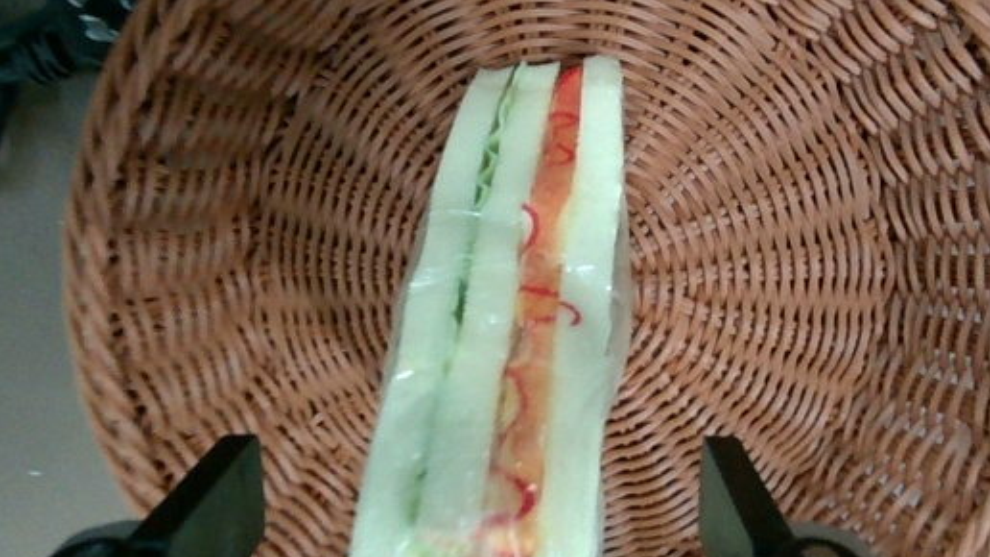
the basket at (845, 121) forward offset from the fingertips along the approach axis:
9.0 centimeters
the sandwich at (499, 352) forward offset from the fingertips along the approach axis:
0.8 centimeters
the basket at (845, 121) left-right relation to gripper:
right
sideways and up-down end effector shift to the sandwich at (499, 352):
right by 0.3 centimeters, up by 1.9 centimeters
